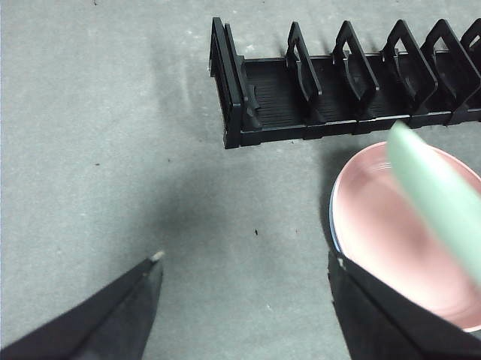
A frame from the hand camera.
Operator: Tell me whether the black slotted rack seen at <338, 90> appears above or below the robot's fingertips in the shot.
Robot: above
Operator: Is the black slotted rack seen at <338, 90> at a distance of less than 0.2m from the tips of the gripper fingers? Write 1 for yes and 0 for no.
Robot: 0
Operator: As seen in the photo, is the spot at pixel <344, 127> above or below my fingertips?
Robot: above
